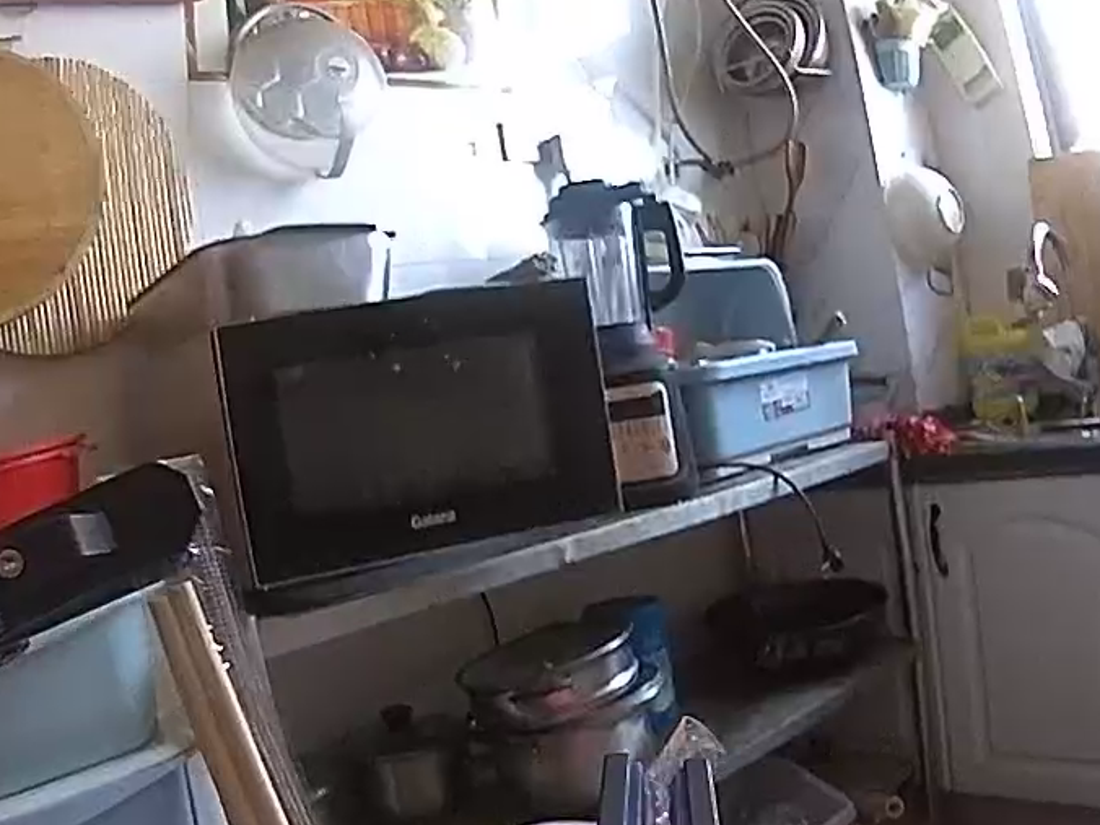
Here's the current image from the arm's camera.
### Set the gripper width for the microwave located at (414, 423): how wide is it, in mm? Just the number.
250

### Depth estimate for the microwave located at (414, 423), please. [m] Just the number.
0.960

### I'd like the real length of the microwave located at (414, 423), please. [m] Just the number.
0.407

